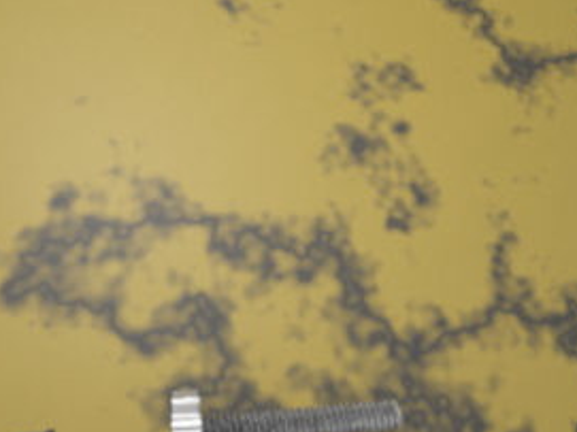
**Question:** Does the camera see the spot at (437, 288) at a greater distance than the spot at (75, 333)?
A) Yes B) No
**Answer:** A

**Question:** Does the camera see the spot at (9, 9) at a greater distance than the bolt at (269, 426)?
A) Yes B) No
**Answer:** A

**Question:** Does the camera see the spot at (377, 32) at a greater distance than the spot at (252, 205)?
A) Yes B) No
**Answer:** A

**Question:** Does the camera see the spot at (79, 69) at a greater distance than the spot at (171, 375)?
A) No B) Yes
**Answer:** B

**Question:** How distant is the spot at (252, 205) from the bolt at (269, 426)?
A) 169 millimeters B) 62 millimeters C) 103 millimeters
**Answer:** B

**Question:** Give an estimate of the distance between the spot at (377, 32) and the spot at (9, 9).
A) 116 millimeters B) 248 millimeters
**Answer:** A

